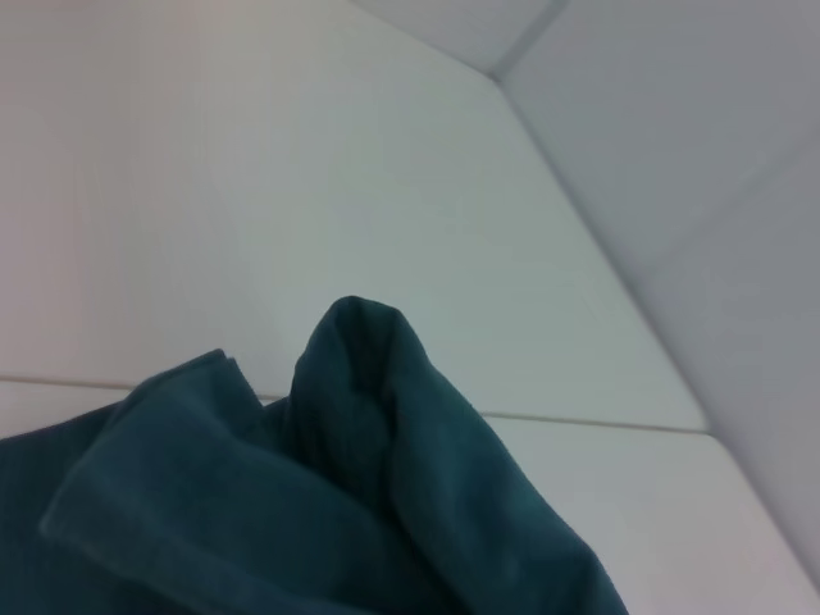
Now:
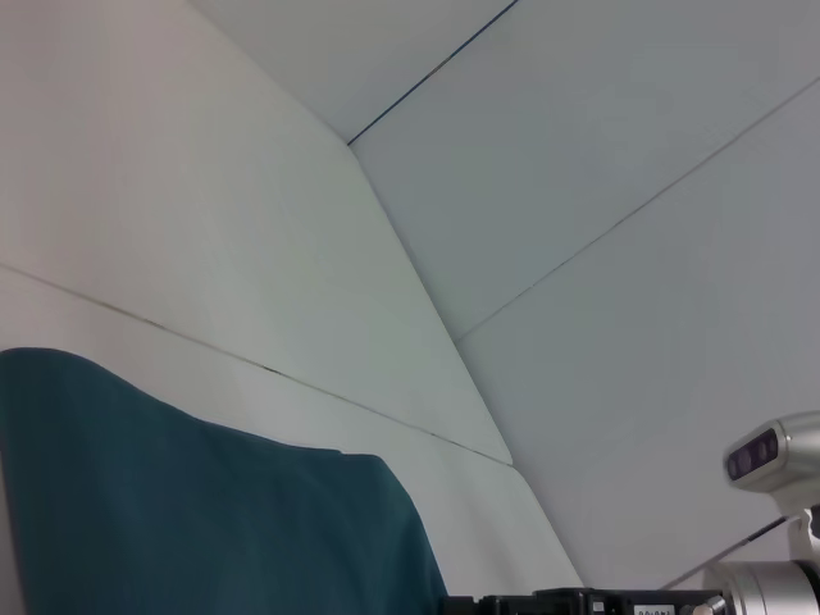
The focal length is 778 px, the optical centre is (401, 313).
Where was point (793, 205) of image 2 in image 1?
out of view
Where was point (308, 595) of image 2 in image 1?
out of view
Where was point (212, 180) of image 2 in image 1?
[322, 191]
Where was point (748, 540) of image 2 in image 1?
out of view
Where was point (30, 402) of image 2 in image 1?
[84, 552]
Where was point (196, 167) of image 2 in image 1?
[303, 182]
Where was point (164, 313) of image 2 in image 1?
[257, 381]
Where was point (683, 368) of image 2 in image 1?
out of view
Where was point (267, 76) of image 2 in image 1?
[395, 35]
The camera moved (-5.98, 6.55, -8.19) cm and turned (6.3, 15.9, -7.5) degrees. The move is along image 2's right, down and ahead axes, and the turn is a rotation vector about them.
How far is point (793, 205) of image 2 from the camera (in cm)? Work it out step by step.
Same point in image 1: out of view, so can't triangulate
Depth: about 86.6 cm
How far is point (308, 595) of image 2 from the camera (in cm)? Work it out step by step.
Same point in image 1: out of view, so can't triangulate
Depth: about 42.1 cm
